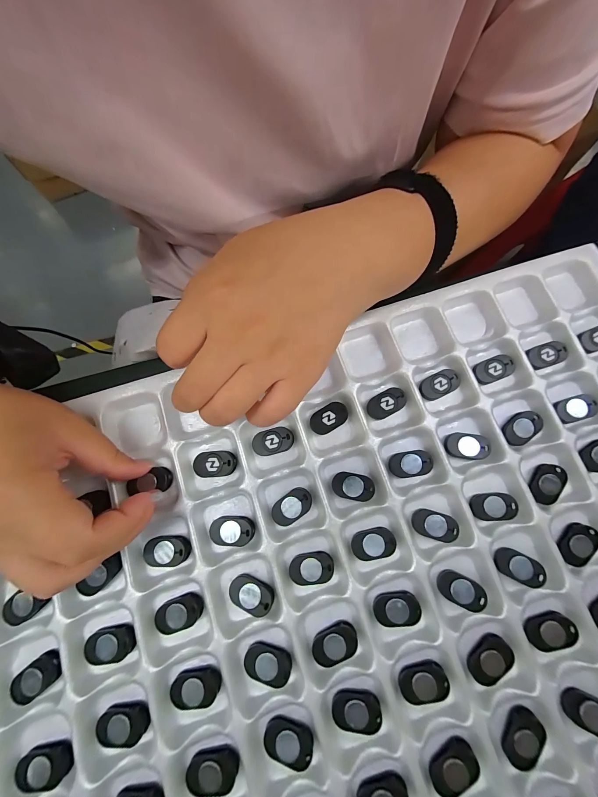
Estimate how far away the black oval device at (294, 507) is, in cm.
20.2
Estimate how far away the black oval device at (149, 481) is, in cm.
20.4
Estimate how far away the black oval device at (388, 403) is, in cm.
22.1
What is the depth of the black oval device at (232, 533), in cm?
19.8
